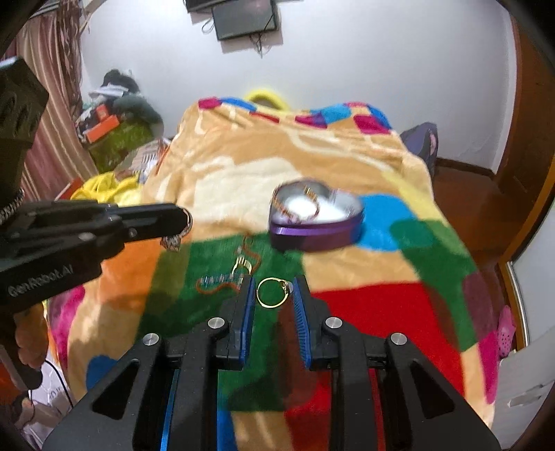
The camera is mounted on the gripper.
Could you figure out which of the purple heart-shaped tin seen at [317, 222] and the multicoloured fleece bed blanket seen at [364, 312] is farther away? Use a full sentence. From the camera's viewpoint, the farther of the purple heart-shaped tin seen at [317, 222] and the multicoloured fleece bed blanket seen at [364, 312] is the purple heart-shaped tin.
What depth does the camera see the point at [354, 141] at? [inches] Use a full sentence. The range from the camera to the point at [354, 141] is 22.1 inches.
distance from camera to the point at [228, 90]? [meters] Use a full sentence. The point at [228, 90] is at a depth of 1.266 meters.
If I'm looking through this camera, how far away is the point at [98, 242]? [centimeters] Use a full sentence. The point at [98, 242] appears at a camera distance of 6.8 centimeters.
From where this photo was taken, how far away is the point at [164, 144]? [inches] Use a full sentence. The estimated depth of the point at [164, 144] from the camera is 38.0 inches.
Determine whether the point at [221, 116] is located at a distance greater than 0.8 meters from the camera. No.
